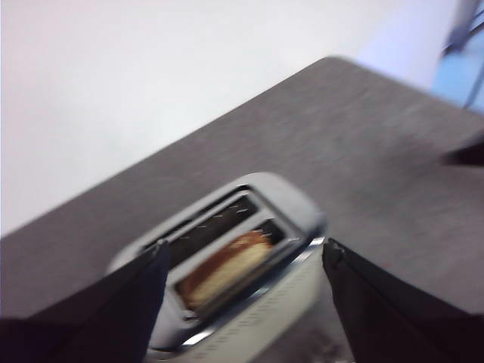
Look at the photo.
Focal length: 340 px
Input: Drawing a vertical divider line midway between the toaster at (x=302, y=228) and the bread at (x=228, y=268), which side of it is the bread at (x=228, y=268) on, right or left?
A. left B. right
Output: A. left
Input: Looking through the camera, which side of the bread at (x=228, y=268) does the toaster at (x=302, y=228) not sit on, right or left?
A. right B. left
Output: B. left
